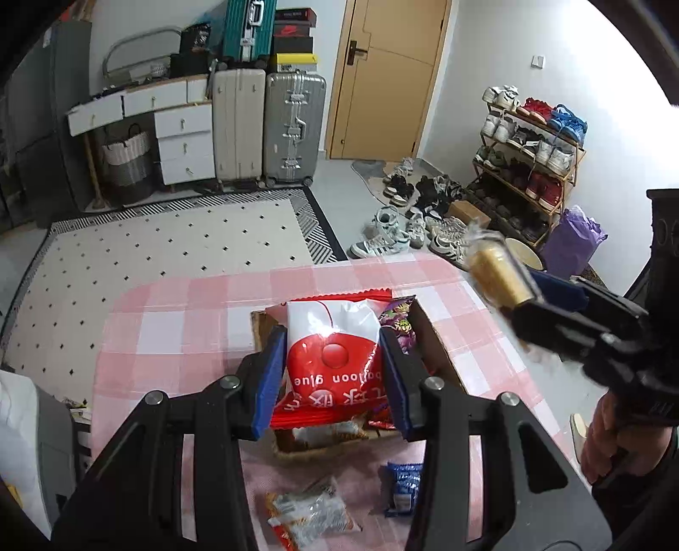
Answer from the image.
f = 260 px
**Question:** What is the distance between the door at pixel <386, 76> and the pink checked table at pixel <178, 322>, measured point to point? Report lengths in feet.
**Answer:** approx 7.5 ft

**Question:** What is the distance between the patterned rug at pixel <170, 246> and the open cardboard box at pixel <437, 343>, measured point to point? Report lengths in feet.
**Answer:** approx 4.1 ft

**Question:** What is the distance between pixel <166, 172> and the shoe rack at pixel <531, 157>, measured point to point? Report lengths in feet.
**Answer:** approx 7.0 ft

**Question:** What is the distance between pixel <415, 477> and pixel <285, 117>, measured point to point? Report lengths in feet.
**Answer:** approx 5.3 ft

